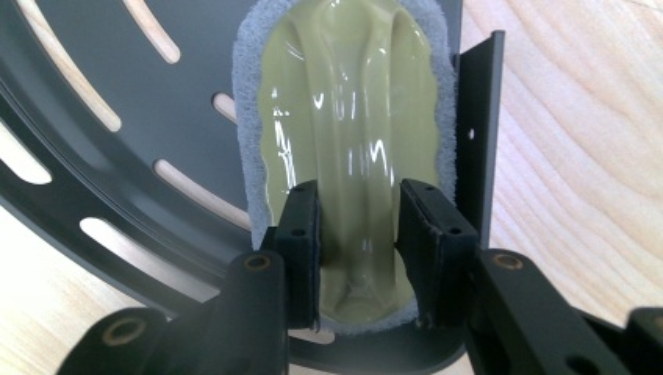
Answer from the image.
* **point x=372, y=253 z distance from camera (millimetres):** 95
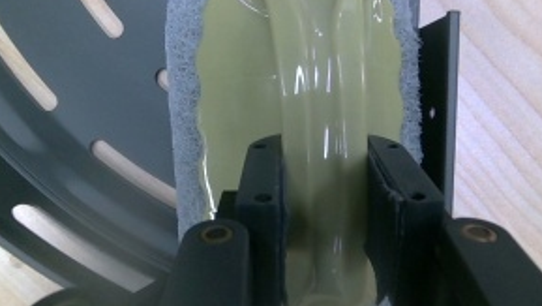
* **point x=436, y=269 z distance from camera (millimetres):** 76
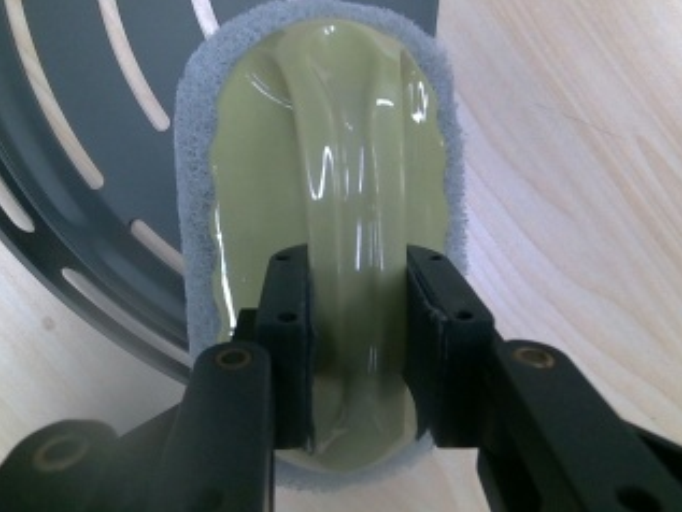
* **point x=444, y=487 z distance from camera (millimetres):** 241
